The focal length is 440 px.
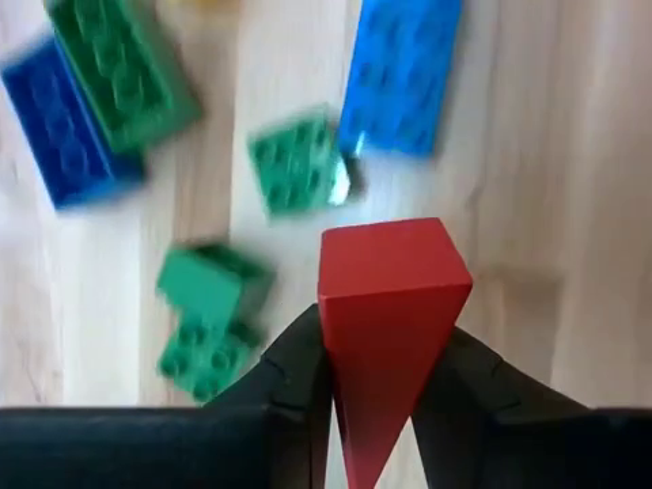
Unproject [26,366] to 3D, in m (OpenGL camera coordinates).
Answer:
(-0.153, -0.062, -0.223)

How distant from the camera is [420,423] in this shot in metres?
0.084

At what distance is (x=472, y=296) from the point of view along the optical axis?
6.50 inches

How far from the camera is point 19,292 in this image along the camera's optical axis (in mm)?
219

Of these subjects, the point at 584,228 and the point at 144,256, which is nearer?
the point at 584,228

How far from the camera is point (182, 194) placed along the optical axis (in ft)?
0.626

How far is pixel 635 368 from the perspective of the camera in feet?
0.505

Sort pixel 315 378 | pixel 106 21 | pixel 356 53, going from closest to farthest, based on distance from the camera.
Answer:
1. pixel 315 378
2. pixel 356 53
3. pixel 106 21

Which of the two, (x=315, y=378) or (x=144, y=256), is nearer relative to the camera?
(x=315, y=378)

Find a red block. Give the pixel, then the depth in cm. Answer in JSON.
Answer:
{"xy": [391, 306], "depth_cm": 7.3}

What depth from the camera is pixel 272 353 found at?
0.076 meters

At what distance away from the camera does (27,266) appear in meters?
0.216

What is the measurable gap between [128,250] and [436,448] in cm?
16.9

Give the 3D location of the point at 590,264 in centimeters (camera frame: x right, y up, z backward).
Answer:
(9.4, -0.7, -15.4)

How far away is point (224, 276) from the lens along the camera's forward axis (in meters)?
0.154

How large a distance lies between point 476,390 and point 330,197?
0.101 m

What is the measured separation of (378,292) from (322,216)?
0.349 feet

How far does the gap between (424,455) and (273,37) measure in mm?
157
